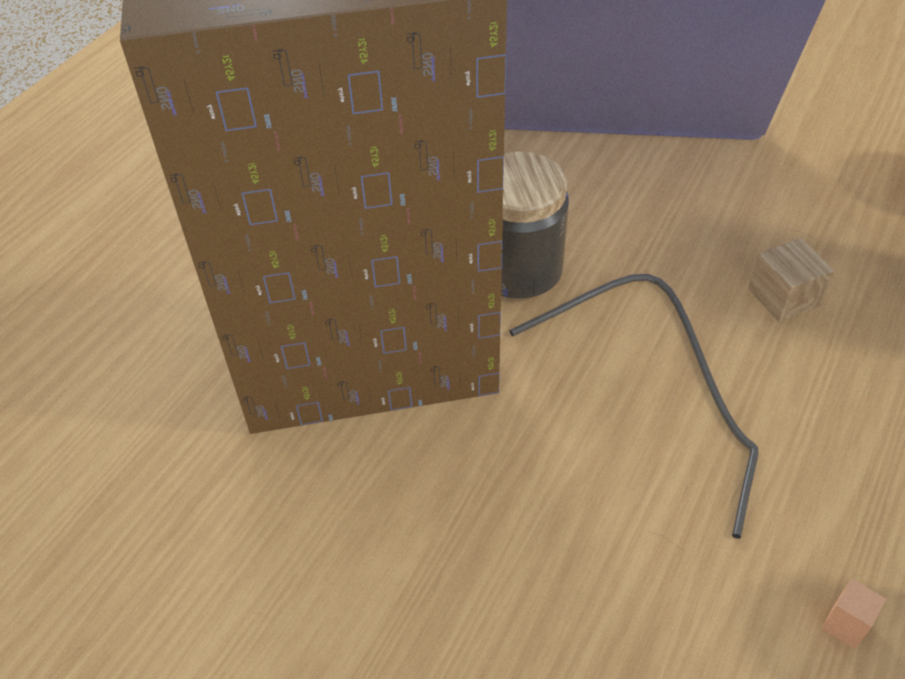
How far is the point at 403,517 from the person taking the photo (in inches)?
24.43

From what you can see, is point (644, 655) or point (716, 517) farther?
point (716, 517)

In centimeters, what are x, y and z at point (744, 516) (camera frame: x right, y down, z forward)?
(18.7, 11.3, 61.0)

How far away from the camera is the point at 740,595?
58.0cm

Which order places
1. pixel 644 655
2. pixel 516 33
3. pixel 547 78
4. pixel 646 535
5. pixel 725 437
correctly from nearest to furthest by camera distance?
pixel 644 655
pixel 646 535
pixel 725 437
pixel 516 33
pixel 547 78

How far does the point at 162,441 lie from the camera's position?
0.66m

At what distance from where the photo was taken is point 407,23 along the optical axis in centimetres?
44.7

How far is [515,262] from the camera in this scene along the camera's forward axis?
2.310ft

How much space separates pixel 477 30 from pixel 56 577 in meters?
0.42

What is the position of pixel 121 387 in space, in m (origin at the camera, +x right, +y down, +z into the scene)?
(-0.242, 0.035, 0.696)

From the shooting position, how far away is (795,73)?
922mm

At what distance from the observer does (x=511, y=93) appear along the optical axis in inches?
32.44

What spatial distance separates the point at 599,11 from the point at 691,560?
1.331 feet

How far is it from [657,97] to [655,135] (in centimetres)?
5.7

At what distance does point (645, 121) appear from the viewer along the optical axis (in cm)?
84.7

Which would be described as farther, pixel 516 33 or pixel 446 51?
pixel 516 33

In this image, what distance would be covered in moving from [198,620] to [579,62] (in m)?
0.51
